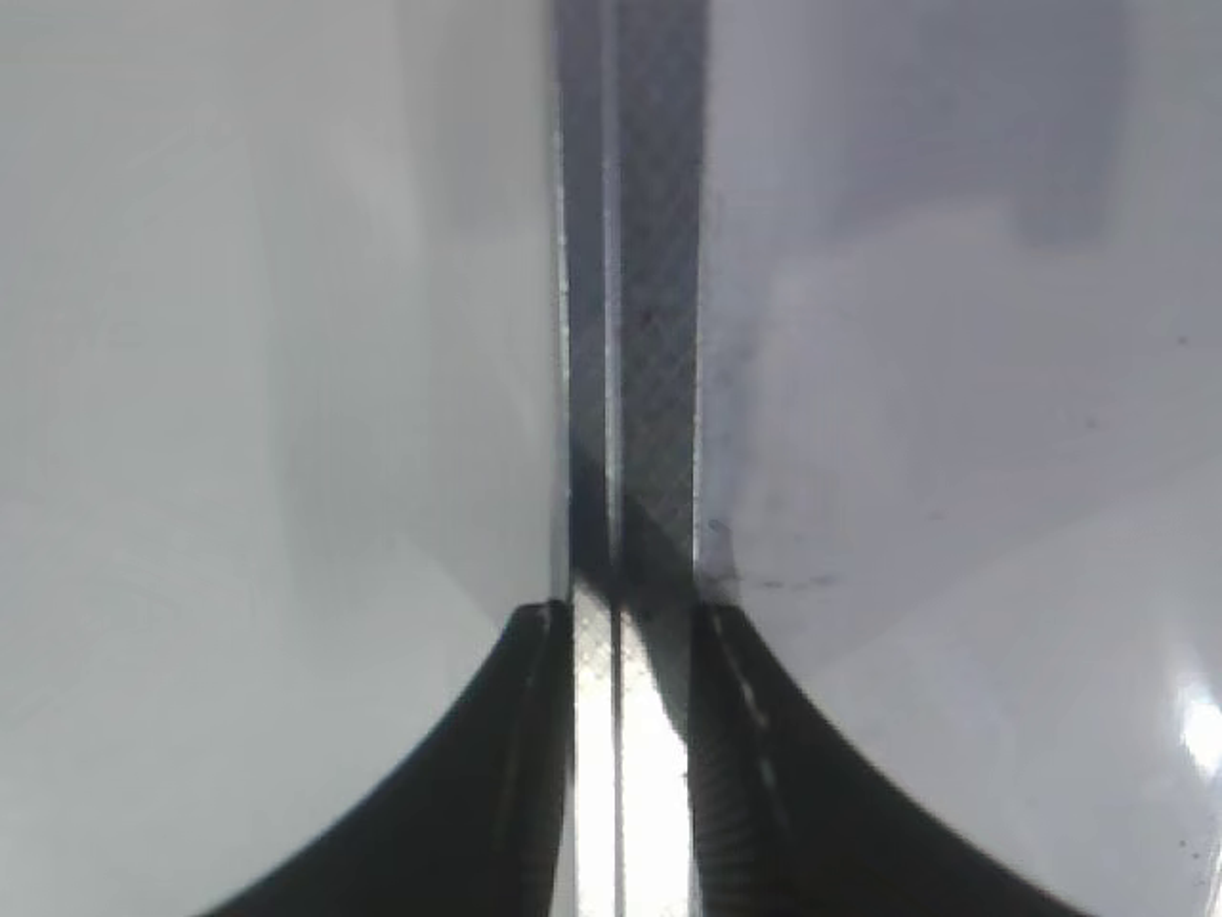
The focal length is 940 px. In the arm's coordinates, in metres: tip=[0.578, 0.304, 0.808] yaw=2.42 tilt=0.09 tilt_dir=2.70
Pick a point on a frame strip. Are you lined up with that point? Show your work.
Frame strip: pixel (632, 287)
Where the gripper would land: (628, 672)
Offset right in the image ≈ 0.000 m
Offset up in the image ≈ 0.050 m
Image right, in the arm's axes = (cos(yaw), sin(yaw)) = (cos(2.42), sin(2.42)) = (-0.751, 0.661)
Image up, in the arm's axes = (-sin(yaw), cos(yaw)) = (-0.661, -0.751)
Move = offset right · image right + offset up · image up = 0.000 · (-0.751, 0.661) + 0.050 · (-0.661, -0.751) = (-0.033, -0.038) m
Target = tip + move = (0.578, 0.304) + (-0.033, -0.038) = (0.545, 0.266) m
Length of the move = √((-0.033)² + (-0.038)²) = 0.050 m
Lined up (within 0.02 m)? 0.050 ≥ 0.02, so no
